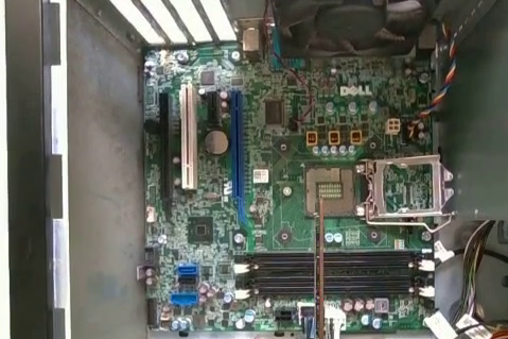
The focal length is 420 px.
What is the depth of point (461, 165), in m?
0.31
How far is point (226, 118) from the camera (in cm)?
35.5
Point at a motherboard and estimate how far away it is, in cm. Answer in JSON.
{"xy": [258, 138], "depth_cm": 35.5}
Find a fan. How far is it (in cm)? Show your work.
Location: (351, 12)
Edges: (275, 10), (432, 10)
Apparent size = 432 - 275 = 157 px
Real size ≈ 8.9 cm
Distance = focal length × real size / apparent size = 420 × 8.9 / 157 = 23.8 cm
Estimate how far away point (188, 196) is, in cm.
35.7
